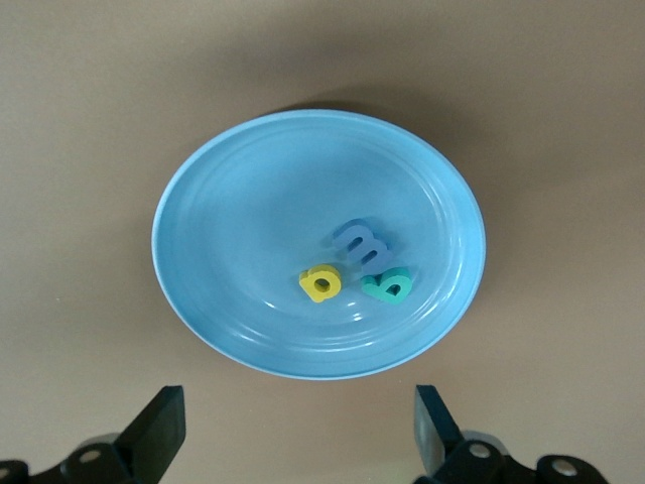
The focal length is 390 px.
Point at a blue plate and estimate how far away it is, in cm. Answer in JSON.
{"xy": [252, 209], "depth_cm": 23.2}
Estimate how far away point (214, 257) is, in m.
0.247
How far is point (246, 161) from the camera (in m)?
0.212
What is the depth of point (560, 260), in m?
0.260
